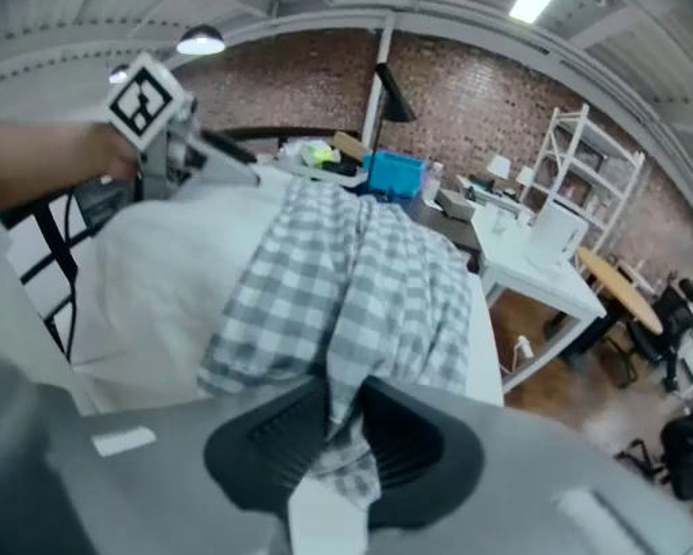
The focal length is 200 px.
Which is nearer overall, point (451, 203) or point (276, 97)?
point (451, 203)

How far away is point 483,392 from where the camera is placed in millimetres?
249

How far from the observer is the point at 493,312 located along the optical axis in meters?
1.569

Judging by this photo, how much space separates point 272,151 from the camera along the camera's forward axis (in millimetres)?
3046

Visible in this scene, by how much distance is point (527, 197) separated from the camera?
6.517 ft

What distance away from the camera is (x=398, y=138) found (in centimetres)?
230.1

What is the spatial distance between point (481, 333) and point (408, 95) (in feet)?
9.432

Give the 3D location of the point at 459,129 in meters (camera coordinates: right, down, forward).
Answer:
(1.366, -1.777, 1.972)

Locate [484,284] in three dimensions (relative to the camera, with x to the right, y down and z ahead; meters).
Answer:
(0.470, 0.025, 0.623)

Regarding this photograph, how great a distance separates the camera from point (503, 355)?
1.246m

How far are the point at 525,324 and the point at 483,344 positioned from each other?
1.840 meters

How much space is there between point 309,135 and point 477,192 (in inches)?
62.47

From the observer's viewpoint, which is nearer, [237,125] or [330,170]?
[330,170]

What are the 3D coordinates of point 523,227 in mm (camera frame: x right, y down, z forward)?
(1015, -284, 944)

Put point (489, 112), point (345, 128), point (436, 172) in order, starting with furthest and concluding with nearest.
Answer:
point (345, 128) > point (489, 112) > point (436, 172)

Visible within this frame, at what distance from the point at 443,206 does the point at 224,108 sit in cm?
432.8

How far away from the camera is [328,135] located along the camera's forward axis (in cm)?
182.2

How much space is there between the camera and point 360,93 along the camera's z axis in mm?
2133

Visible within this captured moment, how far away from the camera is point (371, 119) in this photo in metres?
2.174

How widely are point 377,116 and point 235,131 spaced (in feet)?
6.845

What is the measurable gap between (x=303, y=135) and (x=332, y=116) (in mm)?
1442

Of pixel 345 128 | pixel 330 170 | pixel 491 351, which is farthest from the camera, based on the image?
pixel 345 128

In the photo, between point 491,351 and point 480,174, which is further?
point 480,174
